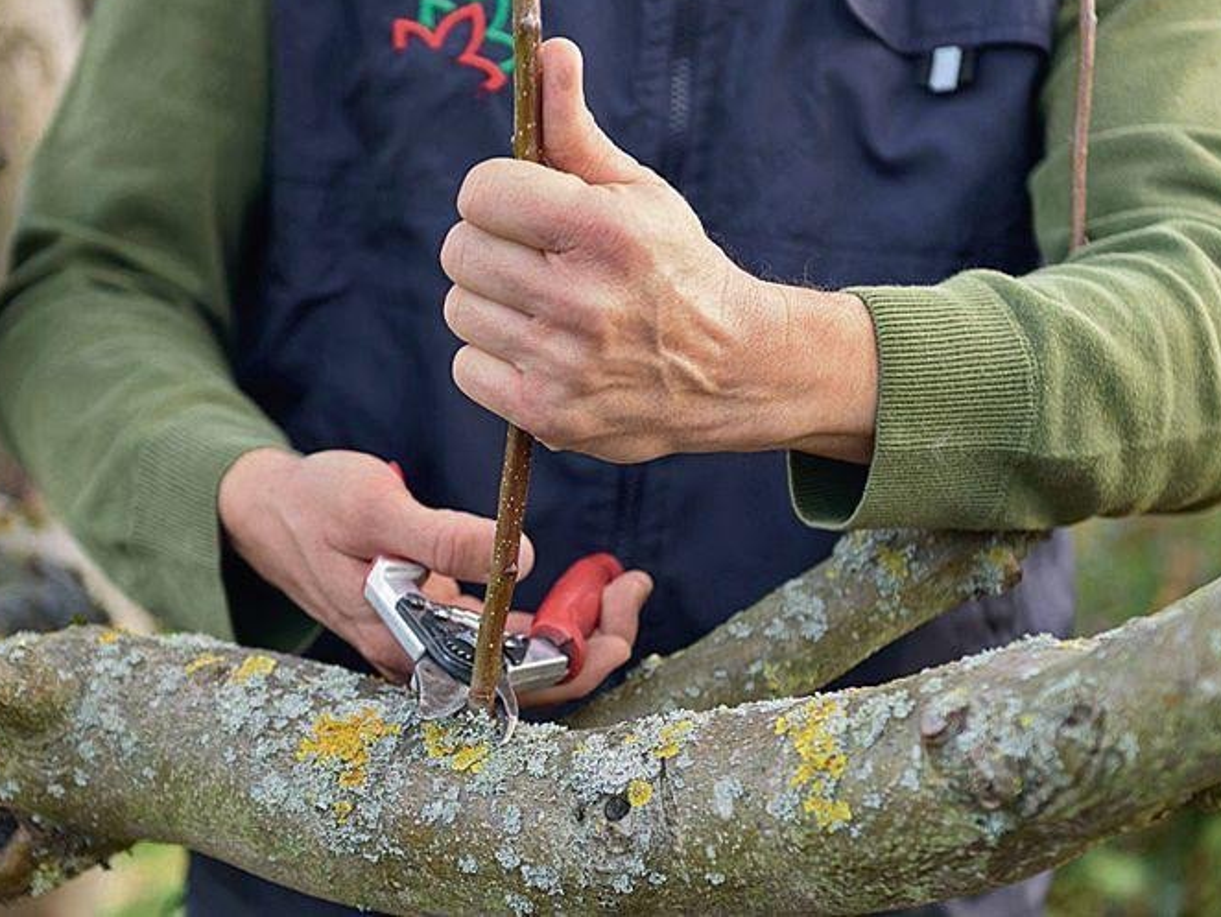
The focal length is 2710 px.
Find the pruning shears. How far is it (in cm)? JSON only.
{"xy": [458, 635], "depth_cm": 112.6}
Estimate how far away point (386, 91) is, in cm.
137.5
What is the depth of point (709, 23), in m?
1.320
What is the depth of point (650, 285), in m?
1.019
